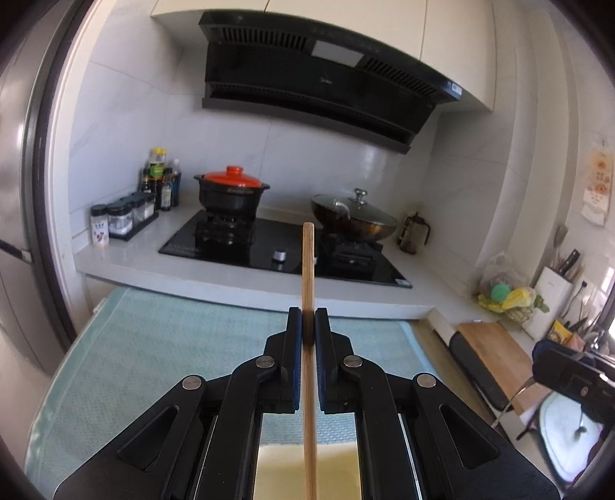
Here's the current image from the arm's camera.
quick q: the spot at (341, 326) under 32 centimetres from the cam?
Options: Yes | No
No
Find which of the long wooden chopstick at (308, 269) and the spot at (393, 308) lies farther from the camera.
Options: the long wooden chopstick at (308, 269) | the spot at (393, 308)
the spot at (393, 308)
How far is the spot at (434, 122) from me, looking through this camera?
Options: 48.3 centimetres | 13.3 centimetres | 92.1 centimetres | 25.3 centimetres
92.1 centimetres
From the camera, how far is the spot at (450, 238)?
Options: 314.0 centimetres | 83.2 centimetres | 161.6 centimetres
83.2 centimetres
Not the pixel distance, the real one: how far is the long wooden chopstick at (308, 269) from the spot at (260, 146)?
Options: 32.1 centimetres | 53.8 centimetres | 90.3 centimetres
90.3 centimetres
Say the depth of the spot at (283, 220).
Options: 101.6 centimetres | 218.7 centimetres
101.6 centimetres
